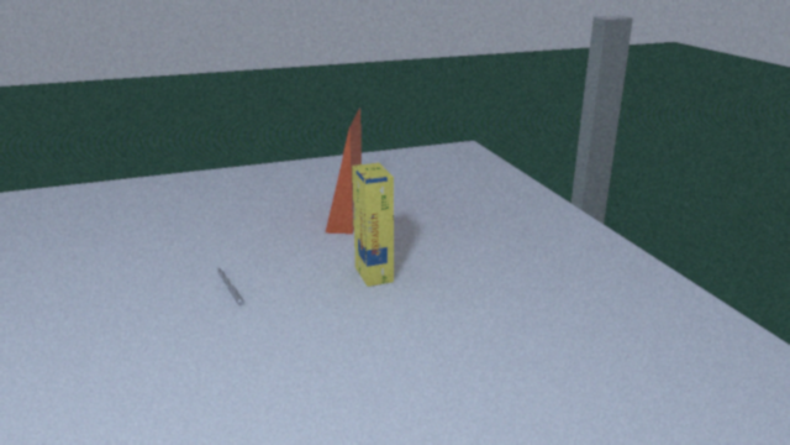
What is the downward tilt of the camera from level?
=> 24 deg.
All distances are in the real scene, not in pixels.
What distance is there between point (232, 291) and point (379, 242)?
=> 13.8cm.
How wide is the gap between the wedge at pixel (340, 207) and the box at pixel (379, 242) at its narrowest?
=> 7.6cm.
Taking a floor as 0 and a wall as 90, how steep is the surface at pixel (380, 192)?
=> 90 deg.
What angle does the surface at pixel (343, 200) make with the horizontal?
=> 90 deg.
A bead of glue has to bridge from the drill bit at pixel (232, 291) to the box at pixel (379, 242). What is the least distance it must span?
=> 11.0cm.
